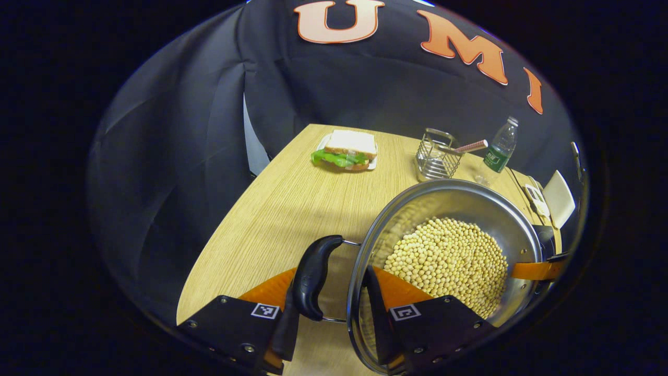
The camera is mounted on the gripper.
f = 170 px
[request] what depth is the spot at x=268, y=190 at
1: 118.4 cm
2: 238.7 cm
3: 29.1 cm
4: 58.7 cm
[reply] 3: 29.1 cm
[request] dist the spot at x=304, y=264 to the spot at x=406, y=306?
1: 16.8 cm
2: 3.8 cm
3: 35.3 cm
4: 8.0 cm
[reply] 4: 8.0 cm
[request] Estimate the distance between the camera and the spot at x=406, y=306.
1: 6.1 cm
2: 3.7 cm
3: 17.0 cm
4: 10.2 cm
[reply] 1: 6.1 cm
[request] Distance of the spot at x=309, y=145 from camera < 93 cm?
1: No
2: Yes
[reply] 2: Yes
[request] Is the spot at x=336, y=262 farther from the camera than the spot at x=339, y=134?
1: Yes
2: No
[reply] 2: No
